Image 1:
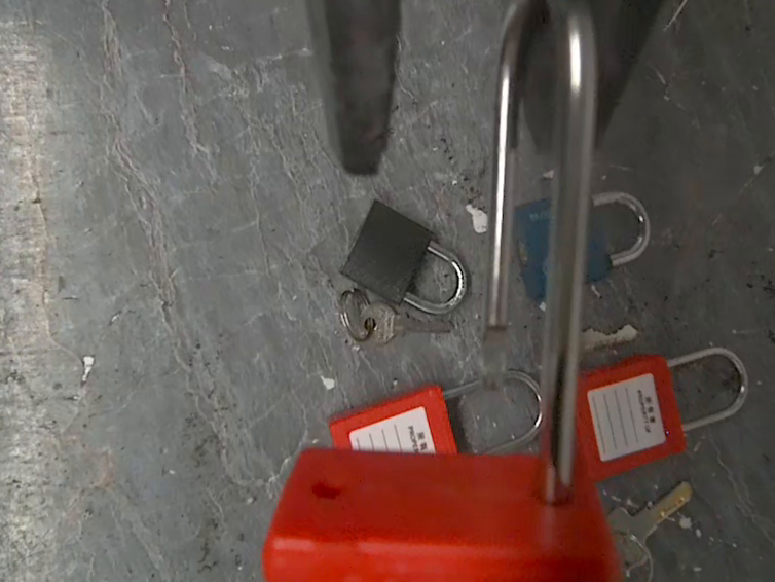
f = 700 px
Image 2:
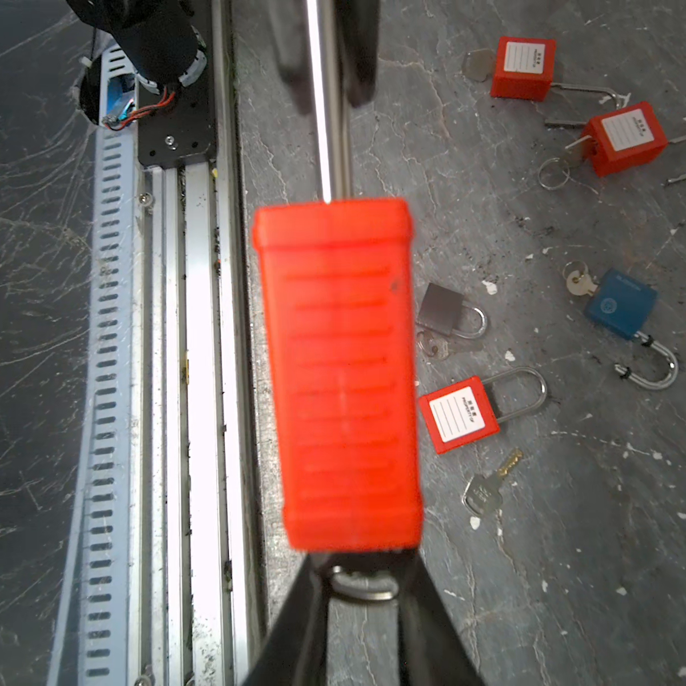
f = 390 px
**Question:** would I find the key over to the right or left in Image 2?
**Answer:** right

